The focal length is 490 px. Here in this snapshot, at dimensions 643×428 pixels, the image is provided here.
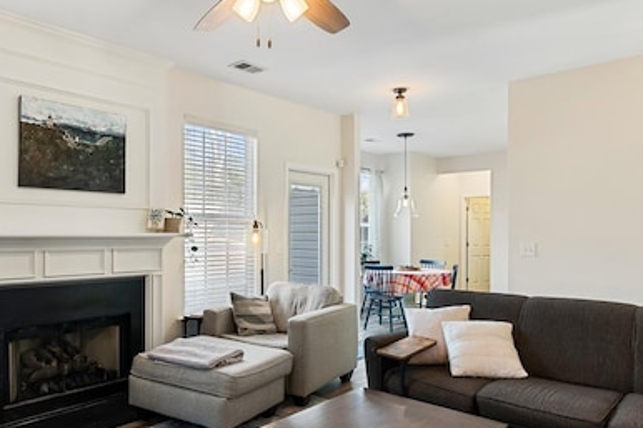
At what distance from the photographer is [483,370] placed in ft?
9.32

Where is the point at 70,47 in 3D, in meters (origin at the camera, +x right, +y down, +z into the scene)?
(-1.81, -1.20, 3.52)

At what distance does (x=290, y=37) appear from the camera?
3677mm

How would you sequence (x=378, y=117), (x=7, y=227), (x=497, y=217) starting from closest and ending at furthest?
(x=7, y=227) → (x=378, y=117) → (x=497, y=217)

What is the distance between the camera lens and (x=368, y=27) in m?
3.50

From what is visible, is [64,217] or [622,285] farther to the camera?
[622,285]

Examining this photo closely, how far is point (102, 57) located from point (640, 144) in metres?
4.26

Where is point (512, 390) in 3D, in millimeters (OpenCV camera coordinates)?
(998, 935, 2617)

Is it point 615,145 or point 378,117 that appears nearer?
point 615,145

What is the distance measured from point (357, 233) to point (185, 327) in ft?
8.43

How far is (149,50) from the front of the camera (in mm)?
3896

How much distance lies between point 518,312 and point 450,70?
227 cm

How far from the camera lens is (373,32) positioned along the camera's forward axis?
11.8 ft

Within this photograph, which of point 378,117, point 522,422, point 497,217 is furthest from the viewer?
point 497,217

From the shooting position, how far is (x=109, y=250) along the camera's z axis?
3624 millimetres

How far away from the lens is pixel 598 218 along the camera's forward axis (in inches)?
169

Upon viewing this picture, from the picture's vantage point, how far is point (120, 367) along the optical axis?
3714mm

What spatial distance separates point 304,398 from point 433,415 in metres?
1.47

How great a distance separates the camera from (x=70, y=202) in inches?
137

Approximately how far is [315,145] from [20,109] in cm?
316

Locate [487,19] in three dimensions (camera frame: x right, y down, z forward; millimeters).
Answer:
(1077, -1273, 3411)

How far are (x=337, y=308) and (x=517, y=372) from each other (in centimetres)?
150

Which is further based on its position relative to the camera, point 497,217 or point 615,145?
point 497,217
